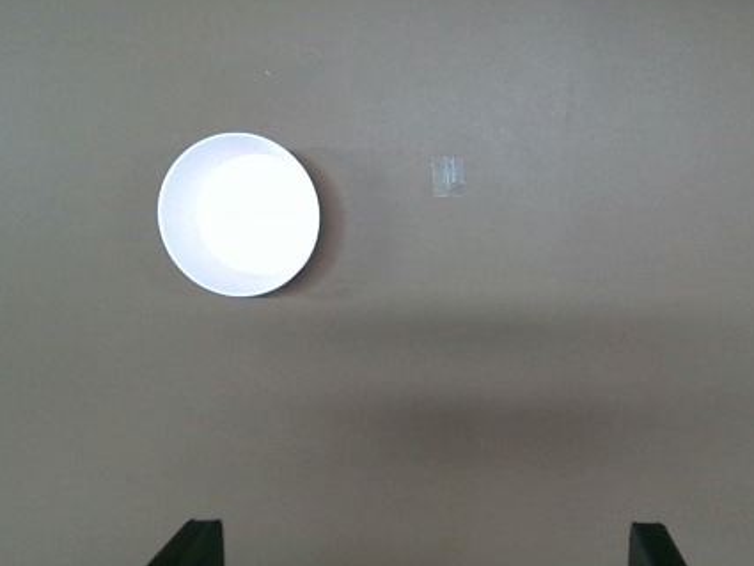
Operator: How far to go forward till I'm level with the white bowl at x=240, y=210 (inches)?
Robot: 15.2
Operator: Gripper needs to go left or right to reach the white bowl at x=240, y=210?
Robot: left
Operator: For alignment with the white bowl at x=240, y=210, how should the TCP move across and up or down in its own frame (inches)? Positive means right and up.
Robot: (-6.8, 3.2)
